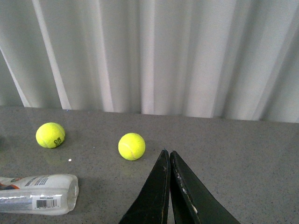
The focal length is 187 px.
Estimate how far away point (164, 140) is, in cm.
55.0
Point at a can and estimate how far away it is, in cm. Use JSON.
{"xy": [39, 193], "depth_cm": 31.6}
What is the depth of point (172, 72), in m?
0.598
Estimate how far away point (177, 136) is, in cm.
56.7
